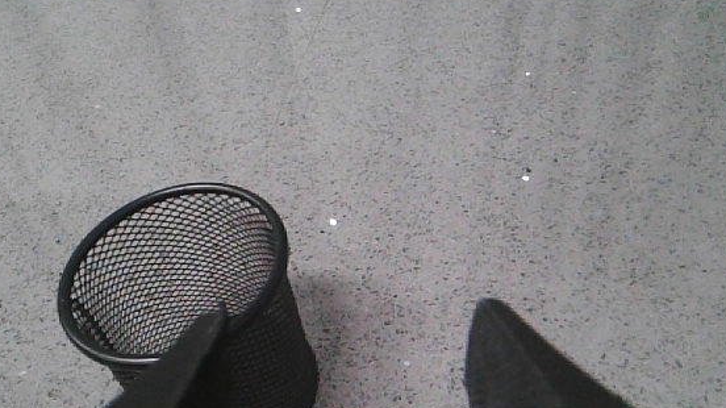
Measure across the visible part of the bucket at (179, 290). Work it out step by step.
Physical span ≈ 12.6 cm
Edge pixels: (108, 217), (313, 404)
Span in the image = √((313 − 108)² + (404 − 217)²) = 277 px
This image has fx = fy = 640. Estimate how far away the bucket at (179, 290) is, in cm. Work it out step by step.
Depth = focal length × physical span / span in the image = 640 × 12.6 / 277 = 29.1 cm
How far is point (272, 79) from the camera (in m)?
0.514
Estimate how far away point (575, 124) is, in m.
0.423
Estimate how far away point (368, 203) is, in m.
0.398
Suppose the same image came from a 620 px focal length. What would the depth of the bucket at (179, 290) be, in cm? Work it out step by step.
Depth = focal length × physical span / span in the image = 620 × 12.6 / 277 = 28.2 cm
